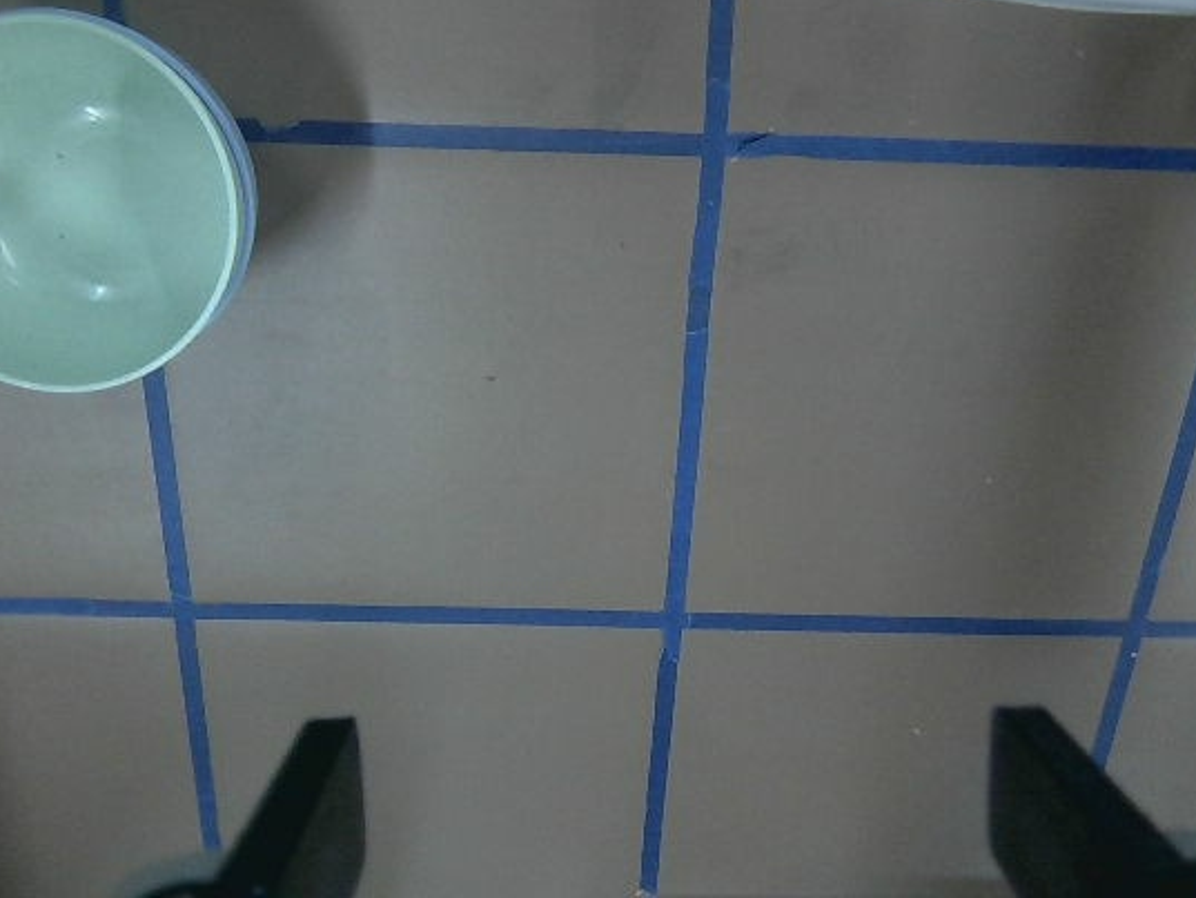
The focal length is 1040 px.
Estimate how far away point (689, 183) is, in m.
0.442
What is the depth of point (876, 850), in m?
0.583
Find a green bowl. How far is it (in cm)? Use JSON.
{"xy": [65, 186], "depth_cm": 42.5}
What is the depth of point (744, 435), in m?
0.485
